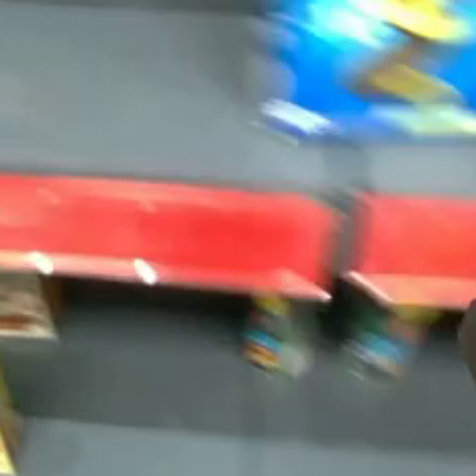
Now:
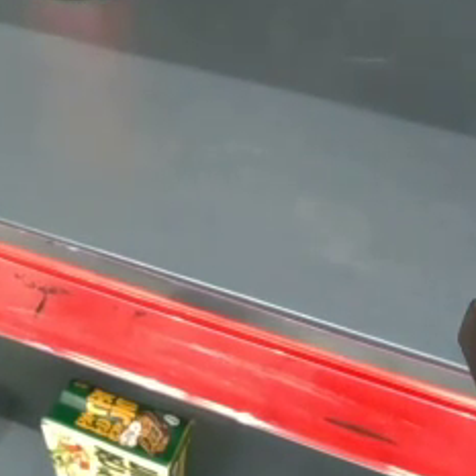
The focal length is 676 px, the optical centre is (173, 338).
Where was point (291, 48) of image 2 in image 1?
out of view
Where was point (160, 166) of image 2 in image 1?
out of view
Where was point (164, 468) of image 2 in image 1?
out of view
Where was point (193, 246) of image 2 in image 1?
out of view
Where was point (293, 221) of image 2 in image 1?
out of view
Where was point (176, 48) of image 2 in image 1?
out of view
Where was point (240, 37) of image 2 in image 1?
out of view
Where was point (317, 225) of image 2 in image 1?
out of view
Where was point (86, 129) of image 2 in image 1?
out of view
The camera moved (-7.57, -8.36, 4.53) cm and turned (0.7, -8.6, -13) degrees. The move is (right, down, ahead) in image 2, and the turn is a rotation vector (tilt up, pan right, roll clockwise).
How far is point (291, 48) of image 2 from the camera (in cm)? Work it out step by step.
Match in image 1: out of view, so can't triangulate
Estimated depth: about 38.6 cm
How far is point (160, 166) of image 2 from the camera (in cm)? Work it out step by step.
Match in image 1: out of view, so can't triangulate
Estimated depth: about 32.4 cm
